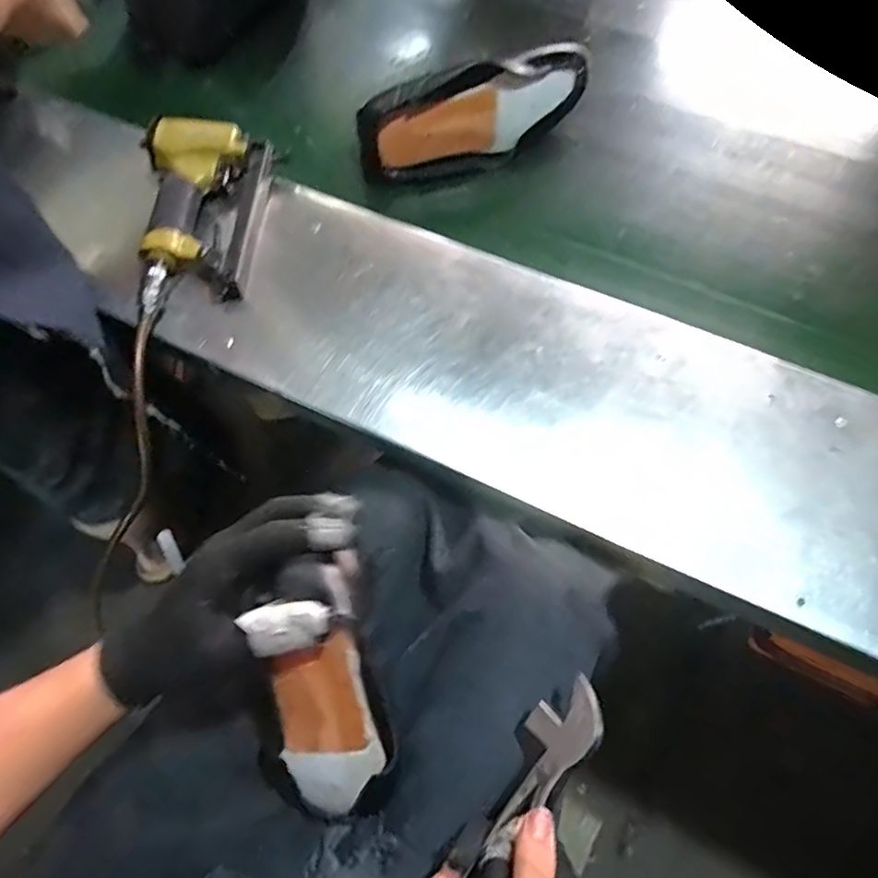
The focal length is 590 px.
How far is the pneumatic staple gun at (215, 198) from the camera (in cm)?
58.4
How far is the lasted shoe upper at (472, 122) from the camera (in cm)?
65.9
